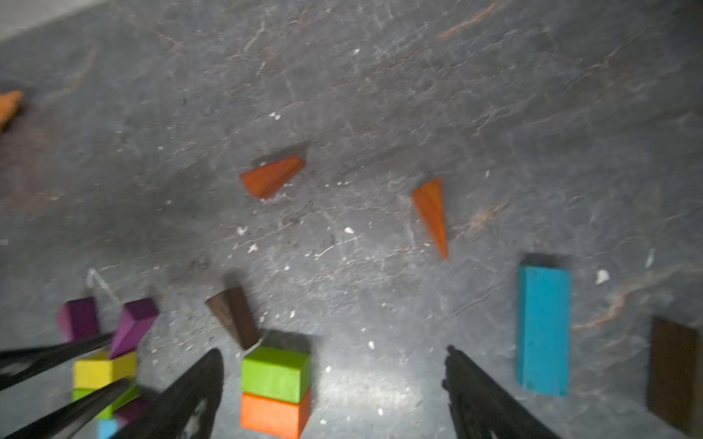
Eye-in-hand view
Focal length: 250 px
Sideways and up-down adjustment to point the claw at the orange wedge @ (431, 213), in cm?
=> Go 7.5 cm right and 0.2 cm up.
If the hand keeps moving straight where it points, how far until the fingertips are level with the orange wedge @ (431, 213), in cm?
=> About 12.3 cm along the axis.
